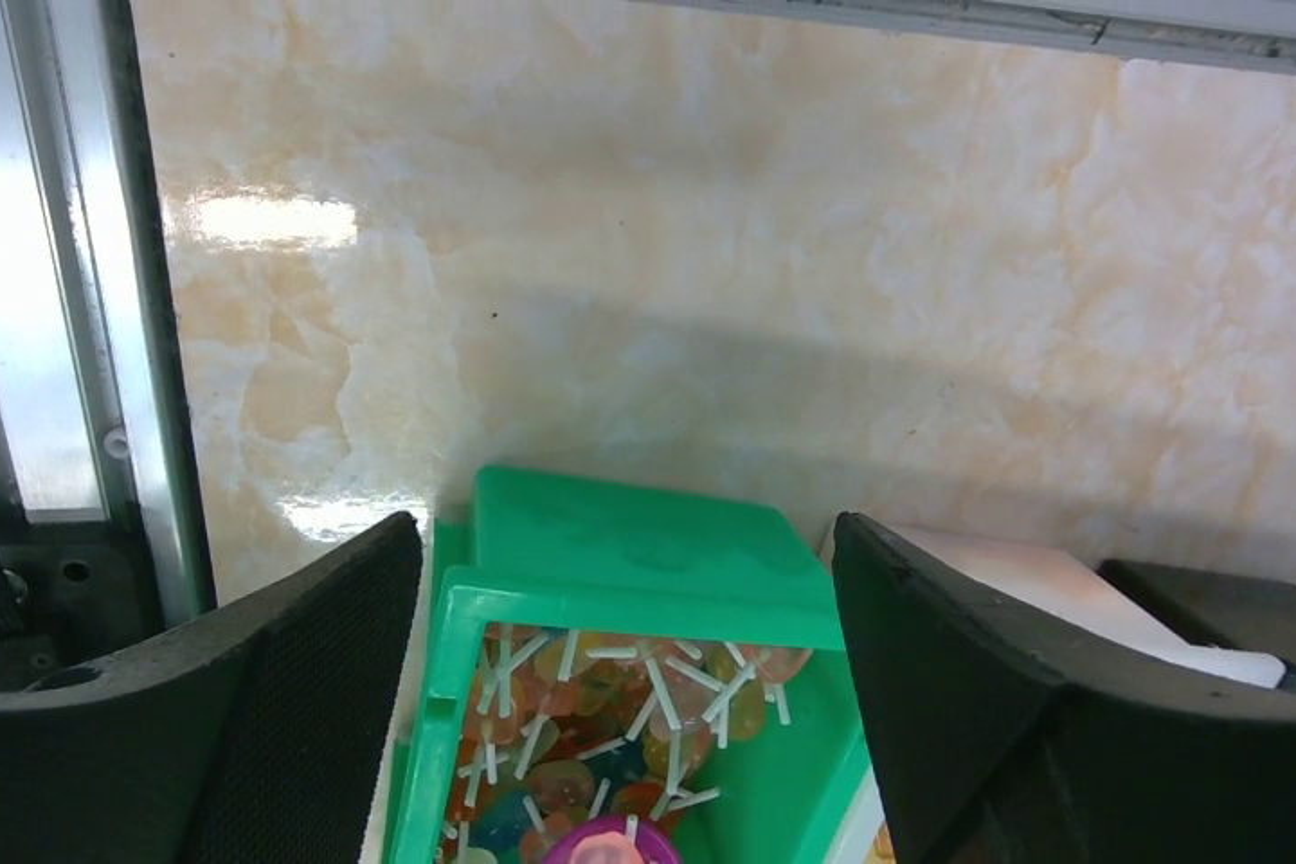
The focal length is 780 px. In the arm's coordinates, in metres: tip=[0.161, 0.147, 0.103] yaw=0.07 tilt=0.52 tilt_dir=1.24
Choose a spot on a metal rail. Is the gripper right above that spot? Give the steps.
Metal rail: at (11, 360)
Where the gripper would land: (559, 382)
Gap right in the picture ≈ -0.145 m
Gap up in the picture ≈ 0.015 m
Picture right, in the arm's axes = (cos(yaw), sin(yaw)) = (cos(0.07), sin(0.07)) = (0.998, 0.070)
Picture up, in the arm's axes = (-sin(yaw), cos(yaw)) = (-0.070, 0.998)
Move = gap right × picture right + gap up × picture up = -0.145 × (0.998, 0.070) + 0.015 × (-0.070, 0.998) = (-0.146, 0.005) m
Goal = tip + move = (0.161, 0.147) + (-0.146, 0.005) = (0.015, 0.152) m
Distance to move = √((-0.146)² + 0.005²) = 0.146 m
Lined up (within 0.02 m)? 0.146 ≥ 0.02, so no
